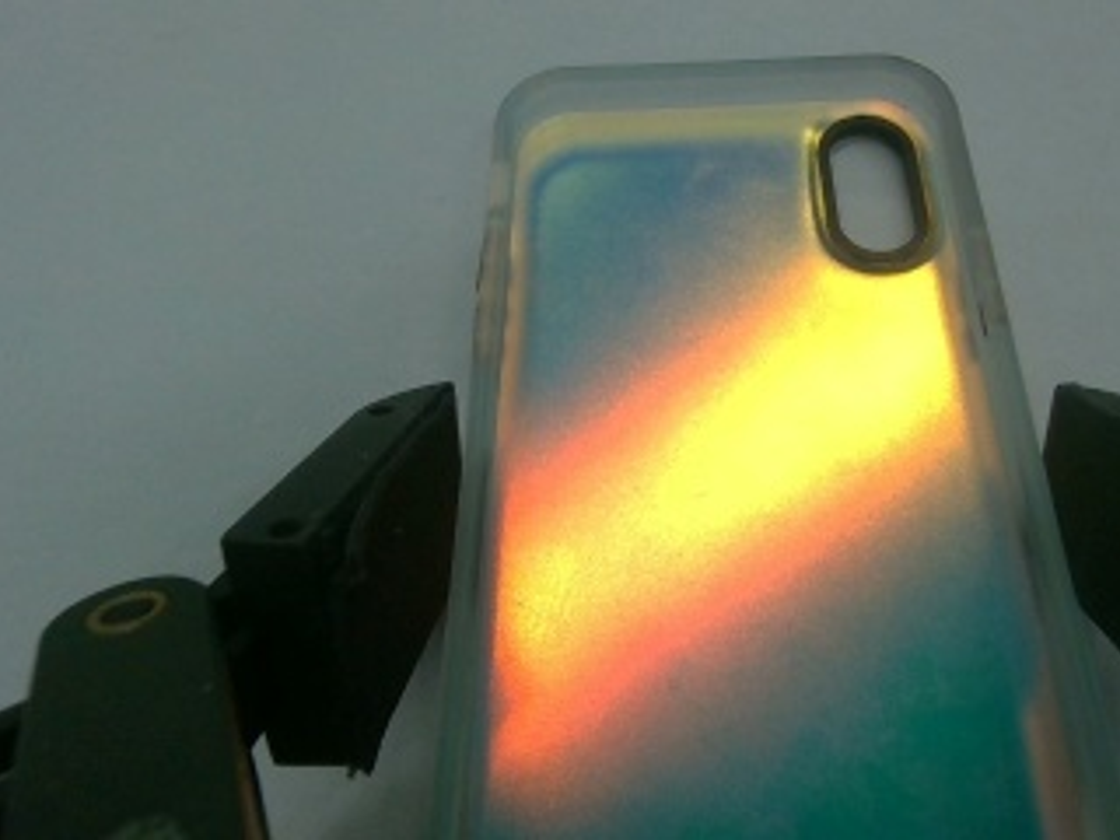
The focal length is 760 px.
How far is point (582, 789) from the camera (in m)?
0.076
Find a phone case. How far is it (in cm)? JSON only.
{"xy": [768, 656], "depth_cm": 8.0}
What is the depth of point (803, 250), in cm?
9.9
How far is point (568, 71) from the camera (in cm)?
11.6
